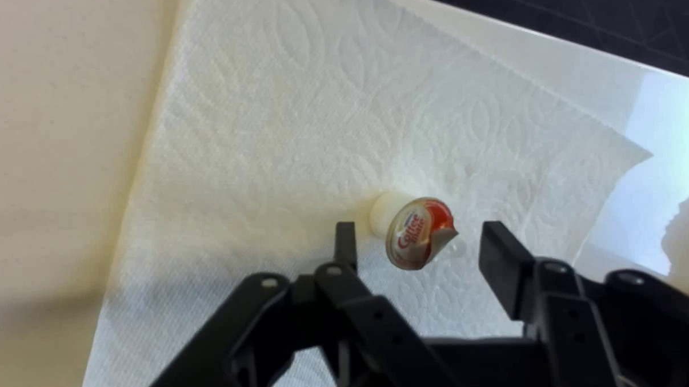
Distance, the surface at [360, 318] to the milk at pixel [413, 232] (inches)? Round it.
3 in

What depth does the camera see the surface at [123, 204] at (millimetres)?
148 mm

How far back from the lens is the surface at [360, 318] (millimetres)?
94 mm

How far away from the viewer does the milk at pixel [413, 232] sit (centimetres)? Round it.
17 cm

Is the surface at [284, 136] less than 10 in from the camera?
Yes

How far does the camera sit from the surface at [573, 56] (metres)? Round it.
0.23 m

